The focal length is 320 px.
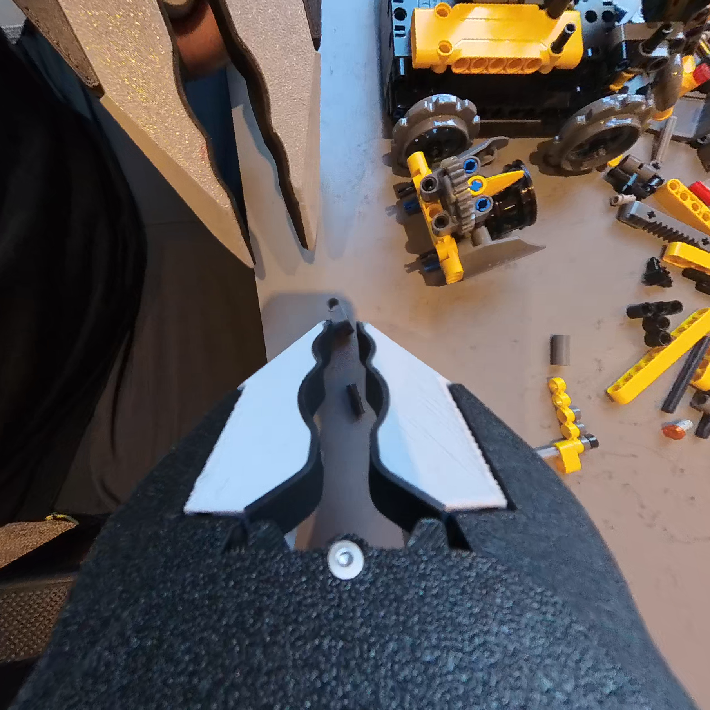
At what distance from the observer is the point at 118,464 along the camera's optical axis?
0.232 meters

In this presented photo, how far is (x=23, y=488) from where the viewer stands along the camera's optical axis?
22.4 centimetres

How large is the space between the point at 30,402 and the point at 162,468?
20.2 centimetres

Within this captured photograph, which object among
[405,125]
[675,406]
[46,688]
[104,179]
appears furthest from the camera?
[104,179]

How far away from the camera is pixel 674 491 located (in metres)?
0.170

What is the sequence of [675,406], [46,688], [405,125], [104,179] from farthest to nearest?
[104,179]
[675,406]
[405,125]
[46,688]

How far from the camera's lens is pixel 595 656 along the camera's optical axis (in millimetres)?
42

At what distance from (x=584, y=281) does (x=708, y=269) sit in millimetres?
63

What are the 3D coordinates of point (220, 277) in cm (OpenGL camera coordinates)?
(-11.0, 6.4, -25.6)

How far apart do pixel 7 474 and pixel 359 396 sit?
10.06 inches

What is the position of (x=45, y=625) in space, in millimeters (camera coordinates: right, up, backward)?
(-175, -153, -173)

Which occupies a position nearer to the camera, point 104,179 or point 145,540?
point 145,540

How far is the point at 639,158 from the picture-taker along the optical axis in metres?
0.181

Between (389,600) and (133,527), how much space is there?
0.049 meters

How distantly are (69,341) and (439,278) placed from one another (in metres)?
0.233

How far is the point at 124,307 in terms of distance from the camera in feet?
0.754

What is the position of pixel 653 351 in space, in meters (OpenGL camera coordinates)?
(0.159, 0.002, -0.172)

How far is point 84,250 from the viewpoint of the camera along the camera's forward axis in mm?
201

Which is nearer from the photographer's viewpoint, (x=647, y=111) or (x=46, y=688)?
(x=46, y=688)

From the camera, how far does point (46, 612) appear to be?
17.4 cm

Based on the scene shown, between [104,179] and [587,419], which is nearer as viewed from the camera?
[587,419]

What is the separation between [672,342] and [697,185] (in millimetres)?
90

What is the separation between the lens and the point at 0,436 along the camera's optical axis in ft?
0.617
